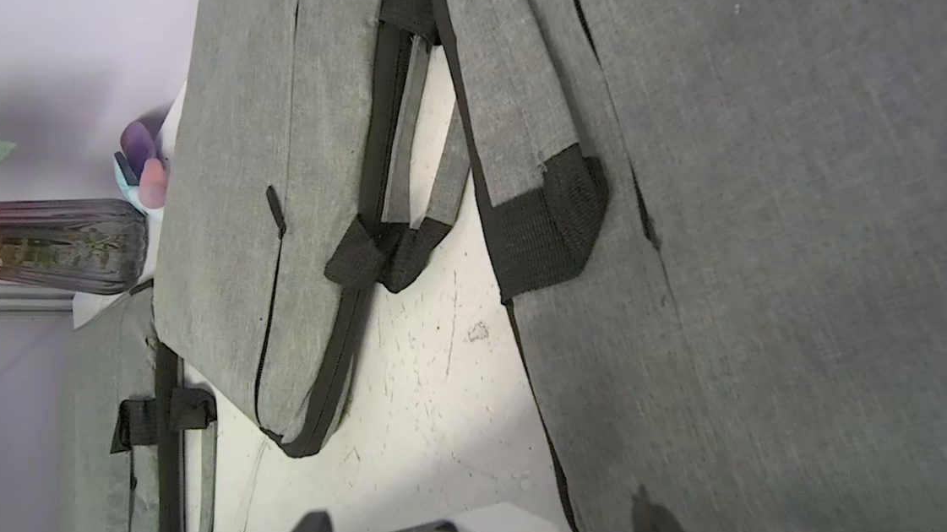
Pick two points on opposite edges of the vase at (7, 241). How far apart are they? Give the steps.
Actual size ≈ 7.5 cm
Edge pixels: (7, 280), (9, 202)
Size in pixels = √((9 − 7)² + (280 − 202)²) = 78 px
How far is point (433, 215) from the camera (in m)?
0.316
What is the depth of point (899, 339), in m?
0.148
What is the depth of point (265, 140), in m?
0.393
